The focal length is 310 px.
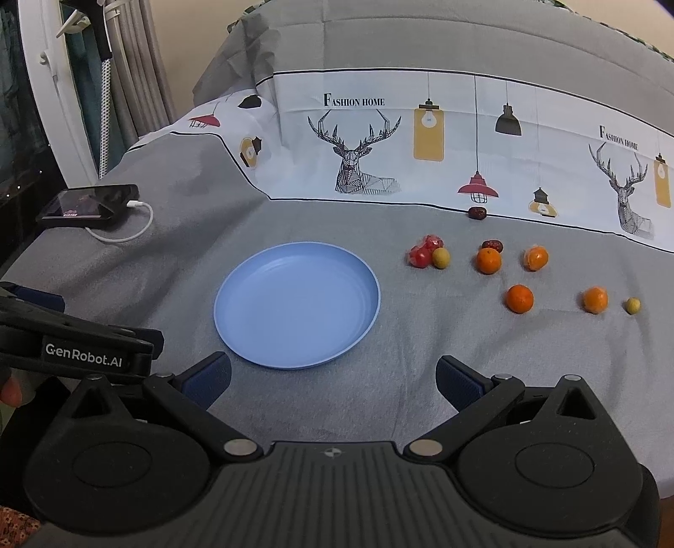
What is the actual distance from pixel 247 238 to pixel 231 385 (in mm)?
256

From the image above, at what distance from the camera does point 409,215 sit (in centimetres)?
51.1

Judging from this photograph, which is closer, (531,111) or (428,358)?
(428,358)

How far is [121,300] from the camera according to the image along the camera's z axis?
0.300 meters

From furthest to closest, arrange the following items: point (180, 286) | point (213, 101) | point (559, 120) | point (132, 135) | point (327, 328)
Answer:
point (132, 135) → point (213, 101) → point (559, 120) → point (180, 286) → point (327, 328)

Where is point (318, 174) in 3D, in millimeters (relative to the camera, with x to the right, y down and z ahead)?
(-34, -218, 607)

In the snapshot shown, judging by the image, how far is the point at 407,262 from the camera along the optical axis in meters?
0.433

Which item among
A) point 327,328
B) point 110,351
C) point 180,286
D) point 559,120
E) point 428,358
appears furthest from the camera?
point 559,120

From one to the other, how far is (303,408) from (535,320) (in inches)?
11.57

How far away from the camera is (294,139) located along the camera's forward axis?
24.39 inches

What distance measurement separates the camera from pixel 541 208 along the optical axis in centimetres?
49.4

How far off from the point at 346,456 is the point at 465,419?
1.23 inches

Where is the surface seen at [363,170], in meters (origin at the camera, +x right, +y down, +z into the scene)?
(0.056, -0.220, 0.589)

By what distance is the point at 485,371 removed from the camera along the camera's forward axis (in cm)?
29.2

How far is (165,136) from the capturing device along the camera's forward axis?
1.508 feet

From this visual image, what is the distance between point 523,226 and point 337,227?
0.323 meters

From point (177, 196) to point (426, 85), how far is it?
505 mm

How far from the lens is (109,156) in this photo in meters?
0.612

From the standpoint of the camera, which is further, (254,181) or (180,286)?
(254,181)

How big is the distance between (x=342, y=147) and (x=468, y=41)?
1.197 ft

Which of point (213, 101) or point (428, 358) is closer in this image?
point (428, 358)

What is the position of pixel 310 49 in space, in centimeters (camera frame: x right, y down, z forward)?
(-5.2, -49.1, 53.2)

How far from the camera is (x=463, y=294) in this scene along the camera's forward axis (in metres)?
0.377
